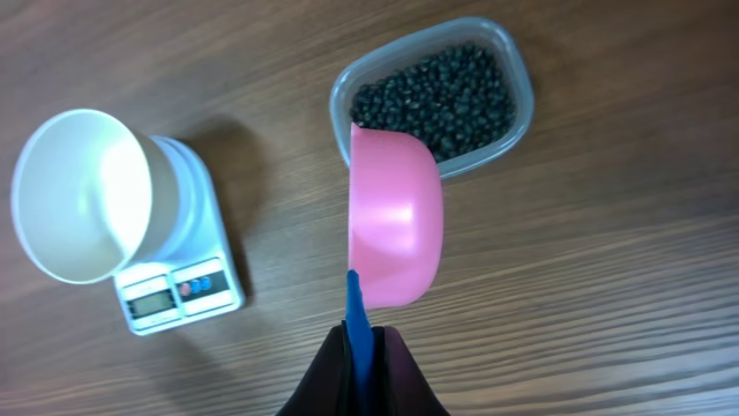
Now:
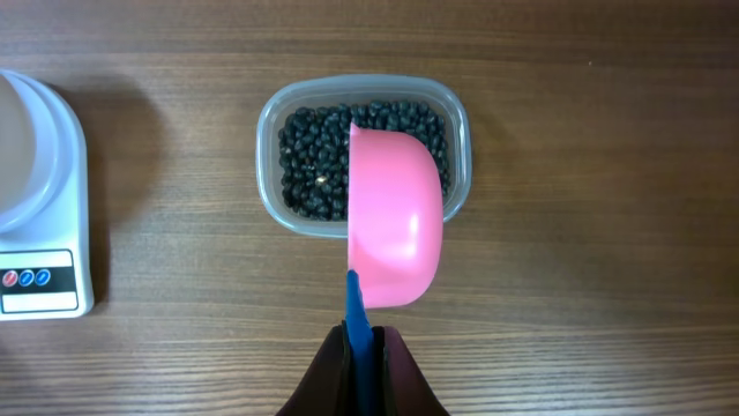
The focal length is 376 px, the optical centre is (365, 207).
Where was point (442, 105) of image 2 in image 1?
[485, 37]
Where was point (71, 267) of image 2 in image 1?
[222, 271]
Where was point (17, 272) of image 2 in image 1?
[188, 283]
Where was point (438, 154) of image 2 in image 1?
[495, 84]
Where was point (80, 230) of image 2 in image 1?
[221, 240]
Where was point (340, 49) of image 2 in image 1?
[382, 29]
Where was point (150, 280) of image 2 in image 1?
[281, 269]
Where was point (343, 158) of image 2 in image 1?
[408, 117]
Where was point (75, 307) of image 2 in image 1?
[232, 302]
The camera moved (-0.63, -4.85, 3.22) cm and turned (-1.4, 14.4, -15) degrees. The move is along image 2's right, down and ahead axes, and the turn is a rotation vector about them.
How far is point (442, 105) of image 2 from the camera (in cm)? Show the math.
In image 1: (485, 37)
Lens distortion: small
Without the rotation = (485, 37) rotated by (1.4, -14.4, 15) degrees = (427, 60)
Parallax in y = 60 − 105 = -45 px
Pixels from centre = 60 − 207 = -147 px
Depth = (focal length × move down − pixels from centre × move ahead) ÷ parallax = (376 × (-4.85) − (-147) × 3.22) ÷ (-45) = (-1823.6 − (-473.34)) ÷ (-45) = -1350.26 ÷ (-45) = 30.0 cm
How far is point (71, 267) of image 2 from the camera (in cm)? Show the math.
In image 1: (222, 271)
Lens distortion: small
Without the rotation = (222, 271) rotated by (1.4, -14.4, 15) degrees = (88, 212)
Parallax in y = 212 − 267 = -55 px
Pixels from centre = 212 − 207 = 5 px
Depth = (focal length × move down − pixels from centre × move ahead) ÷ parallax = (376 × (-4.85) − 5 × 3.22) ÷ (-55) = (-1823.6 − 16.1) ÷ (-55) = -1839.7 ÷ (-55) = 33.4 cm
